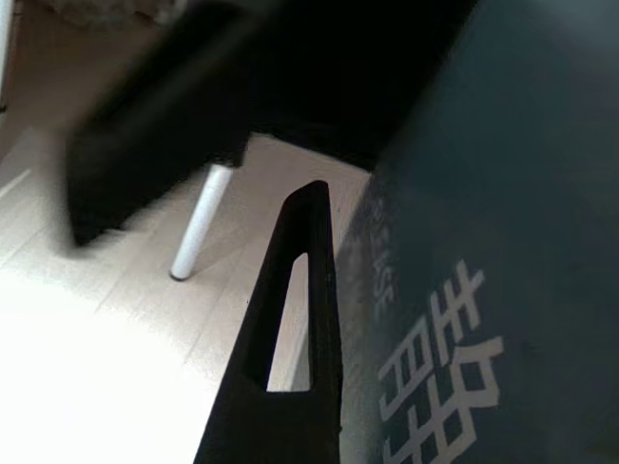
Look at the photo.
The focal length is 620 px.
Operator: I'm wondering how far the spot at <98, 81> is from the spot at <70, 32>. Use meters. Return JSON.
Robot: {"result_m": 0.28}
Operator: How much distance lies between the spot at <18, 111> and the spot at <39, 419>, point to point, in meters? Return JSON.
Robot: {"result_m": 0.86}
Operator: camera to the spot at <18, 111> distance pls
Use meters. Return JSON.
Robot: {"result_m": 1.54}
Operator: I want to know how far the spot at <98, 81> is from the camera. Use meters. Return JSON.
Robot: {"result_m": 1.79}
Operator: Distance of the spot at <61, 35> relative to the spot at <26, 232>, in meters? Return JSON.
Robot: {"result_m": 0.89}
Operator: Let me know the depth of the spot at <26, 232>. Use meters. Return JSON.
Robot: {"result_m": 1.27}
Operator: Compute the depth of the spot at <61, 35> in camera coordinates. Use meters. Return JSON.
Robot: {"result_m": 1.90}
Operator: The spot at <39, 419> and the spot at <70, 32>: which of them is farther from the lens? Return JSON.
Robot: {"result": "spot at <70, 32>"}
